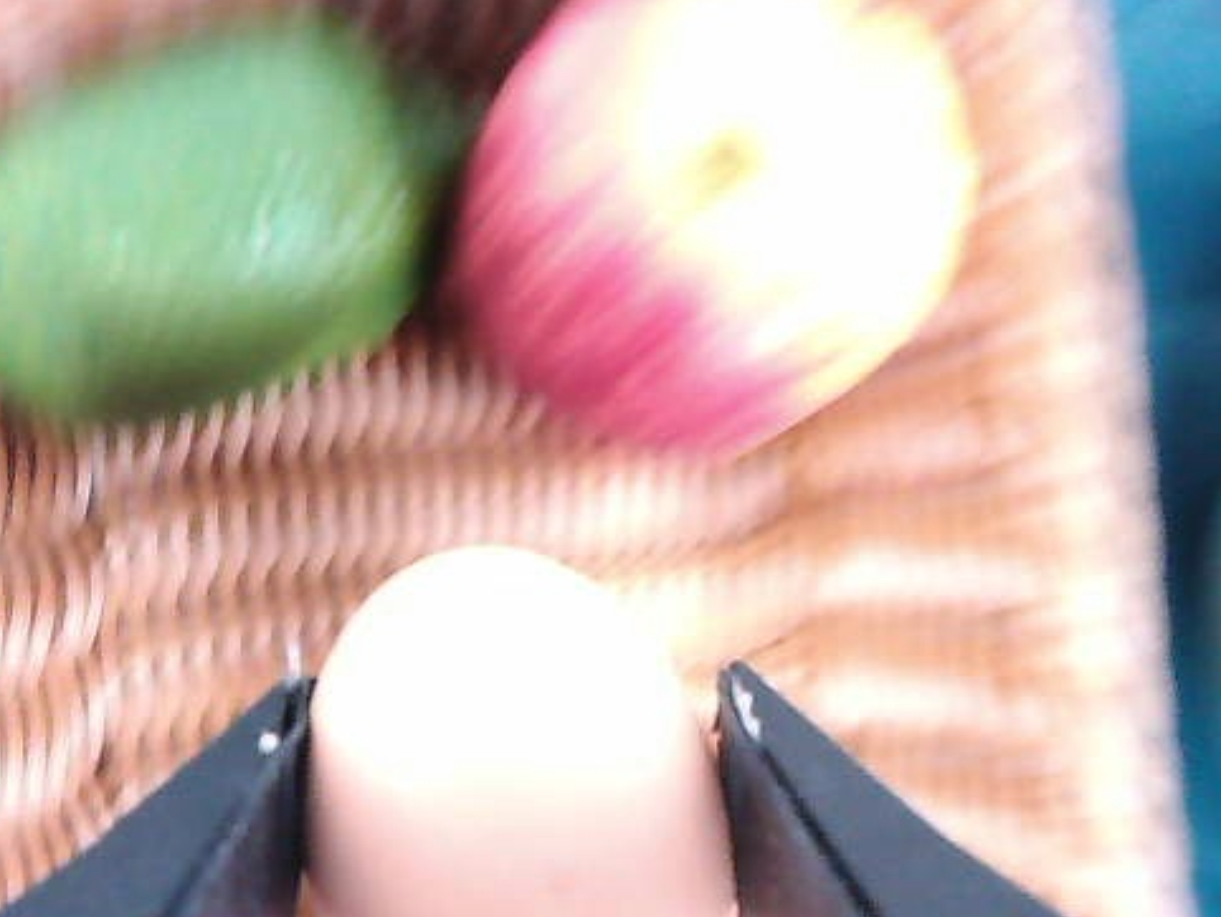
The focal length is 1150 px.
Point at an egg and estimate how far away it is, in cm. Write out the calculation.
Location: (525, 882)
Edges: (310, 794), (720, 794)
Span in the image = 720 - 310 = 410 px
True span: about 3.9 cm
Distance = focal length * true span / span in the image = 1150 * 3.9 / 410 = 10.9 cm
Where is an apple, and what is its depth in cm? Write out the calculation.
Location: (723, 173)
Edges: (517, 65), (914, 329)
Span in the image = sqrt((914 - 517)^2 + (329 - 65)^2) = 477 px
True span: about 7.0 cm
Distance = focal length * true span / span in the image = 1150 * 7.0 / 477 = 16.9 cm
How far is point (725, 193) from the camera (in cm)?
15.4
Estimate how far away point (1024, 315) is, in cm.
17.7
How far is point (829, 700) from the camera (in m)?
0.214
